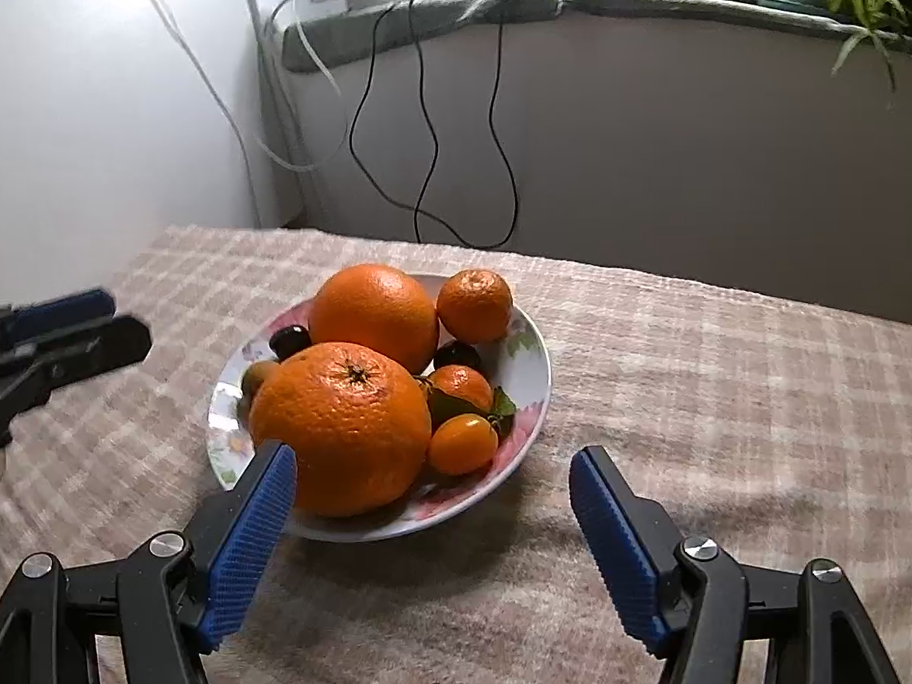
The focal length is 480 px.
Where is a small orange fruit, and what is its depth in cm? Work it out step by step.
Location: (475, 301)
Edge pixels: (437, 310), (512, 303)
Size in the image = sqrt((512 - 437)**2 + (310 - 303)**2) = 75 px
Actual size ~ 3.8 cm
Depth = focal length * actual size / size in the image = 480 * 3.8 / 75 = 24.3 cm
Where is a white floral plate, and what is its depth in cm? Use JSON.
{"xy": [518, 364], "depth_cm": 23.9}
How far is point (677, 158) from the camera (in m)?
0.498
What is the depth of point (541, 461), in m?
0.221
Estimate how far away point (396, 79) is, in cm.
57.1
